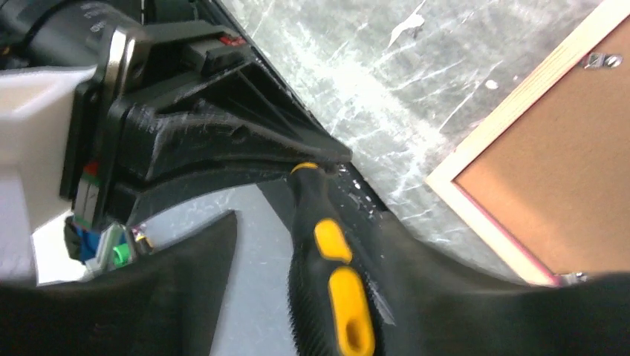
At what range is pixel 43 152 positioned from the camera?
9.4cm

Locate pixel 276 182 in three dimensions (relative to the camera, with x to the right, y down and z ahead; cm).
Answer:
(-5.3, 0.7, 38.6)

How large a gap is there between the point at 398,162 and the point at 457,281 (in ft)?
0.748

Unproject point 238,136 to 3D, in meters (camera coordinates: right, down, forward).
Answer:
(-0.035, -0.017, 0.135)

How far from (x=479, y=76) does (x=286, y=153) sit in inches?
6.59

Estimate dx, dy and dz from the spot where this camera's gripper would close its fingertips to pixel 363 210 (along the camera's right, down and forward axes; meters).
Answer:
(0.049, 0.015, 0.174)

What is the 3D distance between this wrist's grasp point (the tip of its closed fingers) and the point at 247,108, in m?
0.061

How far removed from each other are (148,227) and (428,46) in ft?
2.058

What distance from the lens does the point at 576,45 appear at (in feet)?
0.611

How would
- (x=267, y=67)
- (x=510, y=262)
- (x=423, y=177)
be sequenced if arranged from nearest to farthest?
(x=510, y=262) → (x=423, y=177) → (x=267, y=67)

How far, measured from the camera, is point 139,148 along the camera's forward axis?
0.334 feet

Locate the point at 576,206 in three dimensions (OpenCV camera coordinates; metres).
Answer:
(0.166, 0.020, 0.207)

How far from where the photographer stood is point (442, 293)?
6.6cm

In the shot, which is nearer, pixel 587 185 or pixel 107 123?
pixel 107 123

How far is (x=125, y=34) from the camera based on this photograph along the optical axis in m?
0.091

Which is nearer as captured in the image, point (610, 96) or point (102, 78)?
point (102, 78)

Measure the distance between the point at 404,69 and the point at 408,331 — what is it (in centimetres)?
22.9

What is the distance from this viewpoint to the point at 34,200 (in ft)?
0.329

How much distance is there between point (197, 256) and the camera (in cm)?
9.5

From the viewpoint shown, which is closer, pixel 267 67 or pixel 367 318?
pixel 367 318

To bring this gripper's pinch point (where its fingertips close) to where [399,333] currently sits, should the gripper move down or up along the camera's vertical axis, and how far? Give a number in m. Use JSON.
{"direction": "down", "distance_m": 0.031}

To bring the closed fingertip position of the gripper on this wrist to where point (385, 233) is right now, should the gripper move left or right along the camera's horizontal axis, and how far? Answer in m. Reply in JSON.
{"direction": "right", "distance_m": 0.030}

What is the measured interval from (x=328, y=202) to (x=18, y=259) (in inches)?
3.80

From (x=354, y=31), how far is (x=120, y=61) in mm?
238

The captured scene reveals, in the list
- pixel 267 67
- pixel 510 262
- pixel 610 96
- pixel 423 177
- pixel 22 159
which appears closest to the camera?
pixel 22 159

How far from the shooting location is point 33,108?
0.083 m

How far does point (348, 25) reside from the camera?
294 millimetres
